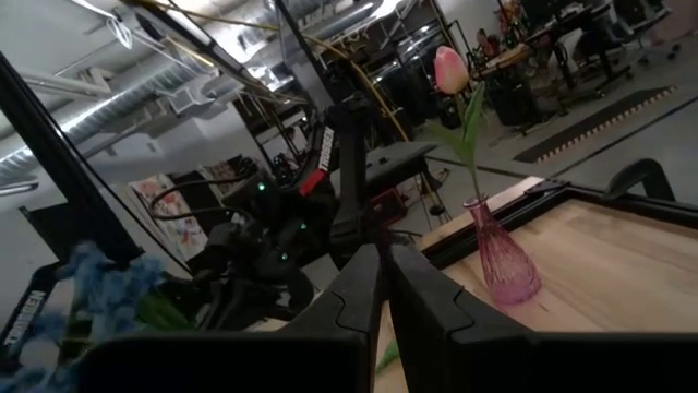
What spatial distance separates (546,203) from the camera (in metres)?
0.63

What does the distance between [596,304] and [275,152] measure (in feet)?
16.71

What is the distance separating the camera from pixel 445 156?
476.2 cm

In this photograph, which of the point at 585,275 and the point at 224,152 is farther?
the point at 224,152

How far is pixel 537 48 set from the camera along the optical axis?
166.74 inches

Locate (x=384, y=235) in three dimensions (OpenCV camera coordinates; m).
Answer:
(0.058, 0.067, 0.644)

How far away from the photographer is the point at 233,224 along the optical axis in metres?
0.46

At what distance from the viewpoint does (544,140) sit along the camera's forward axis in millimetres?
3511

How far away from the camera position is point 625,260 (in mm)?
431

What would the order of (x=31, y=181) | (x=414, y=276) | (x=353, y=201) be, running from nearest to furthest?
1. (x=414, y=276)
2. (x=353, y=201)
3. (x=31, y=181)

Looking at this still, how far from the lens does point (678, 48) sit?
3.90 metres

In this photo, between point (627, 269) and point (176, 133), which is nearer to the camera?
point (627, 269)

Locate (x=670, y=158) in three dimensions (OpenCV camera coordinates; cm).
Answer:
(191.9, -23.8, 212.2)

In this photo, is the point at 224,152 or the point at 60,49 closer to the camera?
the point at 60,49

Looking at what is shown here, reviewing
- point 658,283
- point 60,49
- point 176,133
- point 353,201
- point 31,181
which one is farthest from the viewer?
point 176,133

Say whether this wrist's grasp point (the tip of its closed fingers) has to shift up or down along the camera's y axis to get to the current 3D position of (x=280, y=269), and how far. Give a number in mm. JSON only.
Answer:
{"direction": "down", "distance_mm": 70}

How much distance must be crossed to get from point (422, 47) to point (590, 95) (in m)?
2.36

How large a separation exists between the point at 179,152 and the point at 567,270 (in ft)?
17.99

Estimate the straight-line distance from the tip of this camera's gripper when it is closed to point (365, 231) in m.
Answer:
0.50

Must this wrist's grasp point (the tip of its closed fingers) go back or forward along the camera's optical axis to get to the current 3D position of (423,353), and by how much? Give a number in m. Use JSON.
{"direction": "back", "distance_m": 0.041}

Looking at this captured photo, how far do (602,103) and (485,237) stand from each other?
13.254ft

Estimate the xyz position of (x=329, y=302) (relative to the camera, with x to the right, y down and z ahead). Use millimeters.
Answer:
(-4, 20, 69)

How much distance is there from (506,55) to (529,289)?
486.2 centimetres

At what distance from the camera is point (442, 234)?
74.7cm

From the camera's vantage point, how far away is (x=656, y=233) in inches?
17.64

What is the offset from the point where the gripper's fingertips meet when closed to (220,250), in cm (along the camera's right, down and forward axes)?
(-17.7, 4.8, 34.0)

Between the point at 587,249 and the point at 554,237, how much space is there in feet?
0.21
